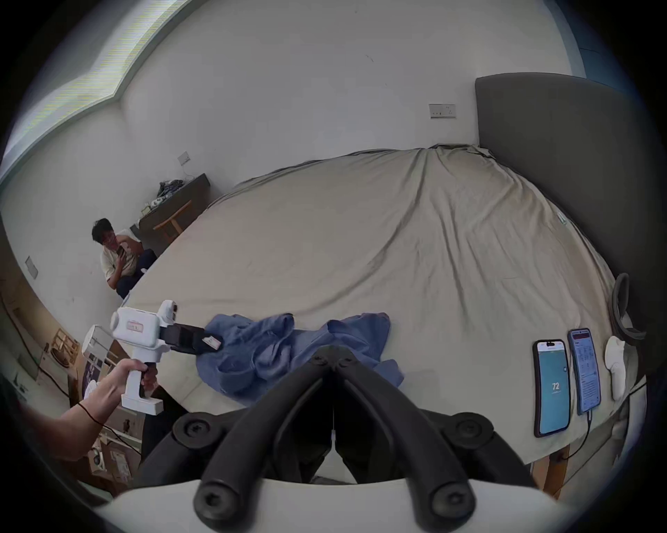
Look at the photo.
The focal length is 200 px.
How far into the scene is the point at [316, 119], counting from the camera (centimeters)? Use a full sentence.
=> Looking through the camera, the point at [316, 119] is about 109.1 cm away.
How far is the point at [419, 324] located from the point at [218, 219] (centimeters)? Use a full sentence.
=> Going straight from the point at [419, 324] to the point at [218, 219] covers 109.7 cm.
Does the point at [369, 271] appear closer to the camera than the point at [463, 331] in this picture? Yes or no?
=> no
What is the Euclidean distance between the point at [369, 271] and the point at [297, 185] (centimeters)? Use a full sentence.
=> The distance separating the point at [369, 271] and the point at [297, 185] is roughly 76.0 cm.
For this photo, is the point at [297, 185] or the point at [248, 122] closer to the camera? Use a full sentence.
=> For the point at [297, 185] versus the point at [248, 122], closer to the camera is the point at [297, 185].
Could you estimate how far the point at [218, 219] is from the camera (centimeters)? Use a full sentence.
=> The z-distance from the camera to the point at [218, 219] is 97.2 cm.
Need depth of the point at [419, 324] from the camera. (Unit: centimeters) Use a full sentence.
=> Seen from the camera, the point at [419, 324] lies at a depth of 29.8 cm.
